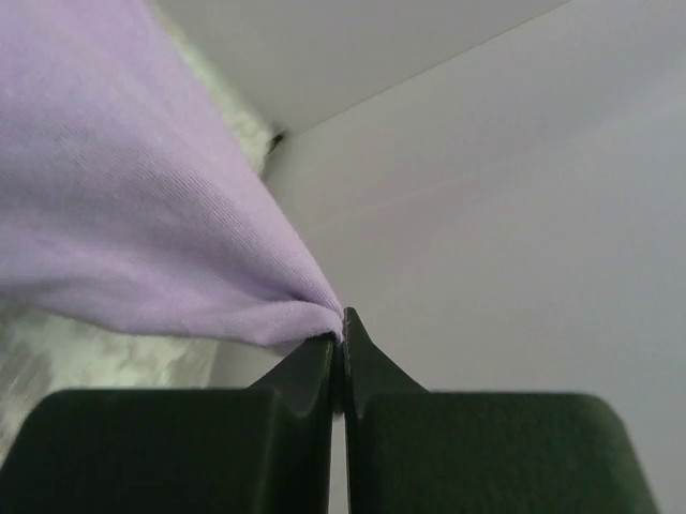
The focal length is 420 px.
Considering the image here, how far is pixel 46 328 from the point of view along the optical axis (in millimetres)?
350

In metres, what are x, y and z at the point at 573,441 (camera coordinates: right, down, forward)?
(0.017, 0.013, 0.031)

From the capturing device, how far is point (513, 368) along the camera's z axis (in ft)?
1.097

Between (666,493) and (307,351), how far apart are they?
275mm

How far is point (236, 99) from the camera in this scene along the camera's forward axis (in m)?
0.647

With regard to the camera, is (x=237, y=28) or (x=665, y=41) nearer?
(x=665, y=41)

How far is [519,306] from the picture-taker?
14.08 inches

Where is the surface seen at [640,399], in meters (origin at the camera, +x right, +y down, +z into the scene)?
(0.197, 0.092, 0.276)

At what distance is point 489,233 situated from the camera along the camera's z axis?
413 mm

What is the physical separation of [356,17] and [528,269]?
41.8 cm

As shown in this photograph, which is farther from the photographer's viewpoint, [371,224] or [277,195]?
[277,195]

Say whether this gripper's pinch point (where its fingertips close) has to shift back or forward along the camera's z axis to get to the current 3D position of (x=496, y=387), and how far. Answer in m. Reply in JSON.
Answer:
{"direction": "forward", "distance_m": 0.186}

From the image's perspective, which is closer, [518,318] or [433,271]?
[518,318]

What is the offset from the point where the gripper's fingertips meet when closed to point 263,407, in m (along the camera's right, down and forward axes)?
(-0.005, -0.007, -0.115)

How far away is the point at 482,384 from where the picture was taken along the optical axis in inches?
13.47

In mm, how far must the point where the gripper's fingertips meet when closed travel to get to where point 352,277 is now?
337

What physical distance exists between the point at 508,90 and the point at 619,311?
0.309 metres

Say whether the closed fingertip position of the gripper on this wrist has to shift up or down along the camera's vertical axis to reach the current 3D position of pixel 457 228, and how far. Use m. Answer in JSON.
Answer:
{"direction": "up", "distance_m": 0.054}

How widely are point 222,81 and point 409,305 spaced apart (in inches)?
17.73

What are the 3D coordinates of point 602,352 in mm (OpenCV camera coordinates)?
(188, 66, 303)

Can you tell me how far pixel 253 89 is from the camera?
2.211 feet

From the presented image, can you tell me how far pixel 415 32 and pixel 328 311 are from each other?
57.2 centimetres

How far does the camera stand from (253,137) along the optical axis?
25.89 inches

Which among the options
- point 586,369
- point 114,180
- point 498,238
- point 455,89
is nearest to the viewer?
point 114,180

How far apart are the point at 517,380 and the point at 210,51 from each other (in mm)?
595

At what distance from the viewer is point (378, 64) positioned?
2.038 ft

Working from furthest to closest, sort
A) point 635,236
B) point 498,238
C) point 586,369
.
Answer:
point 498,238 → point 635,236 → point 586,369
